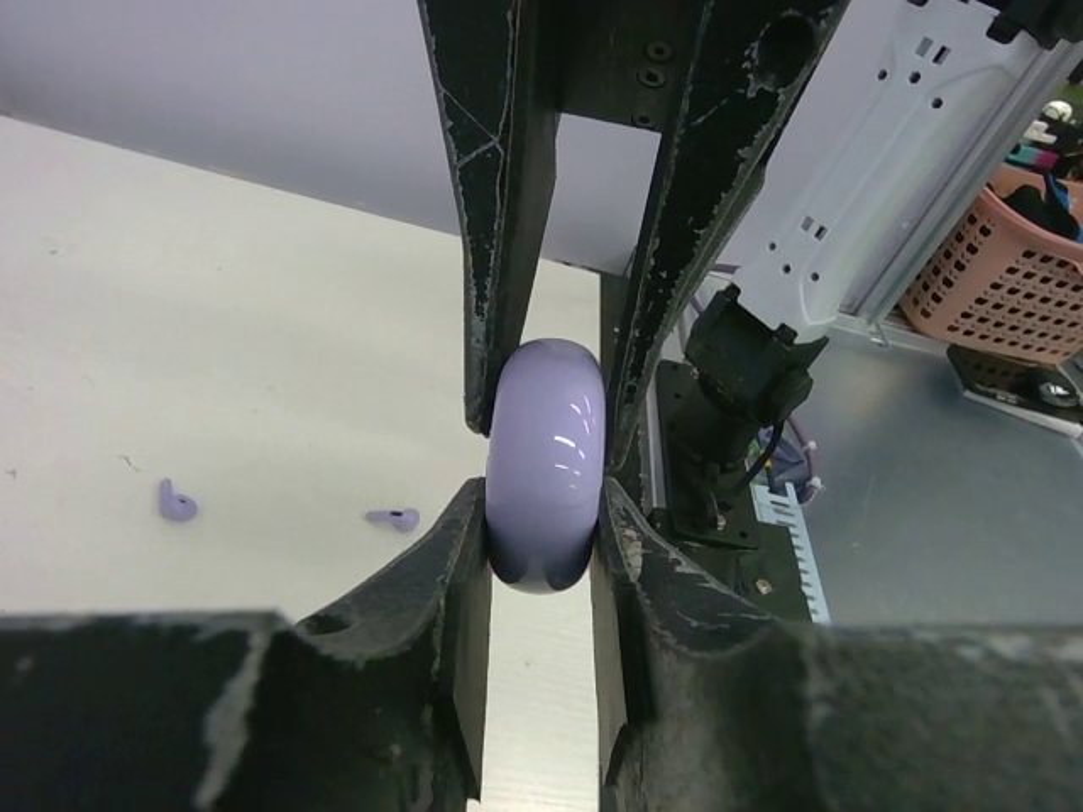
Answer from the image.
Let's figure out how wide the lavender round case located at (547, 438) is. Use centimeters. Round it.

2 centimeters, roughly.

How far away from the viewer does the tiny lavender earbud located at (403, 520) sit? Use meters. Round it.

Depth: 0.42 meters.

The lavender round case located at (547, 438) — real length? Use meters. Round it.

Roughly 0.05 meters.

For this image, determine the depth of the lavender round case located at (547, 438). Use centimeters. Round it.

About 11 centimeters.

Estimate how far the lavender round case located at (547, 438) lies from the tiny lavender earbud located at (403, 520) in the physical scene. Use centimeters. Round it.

Approximately 33 centimeters.

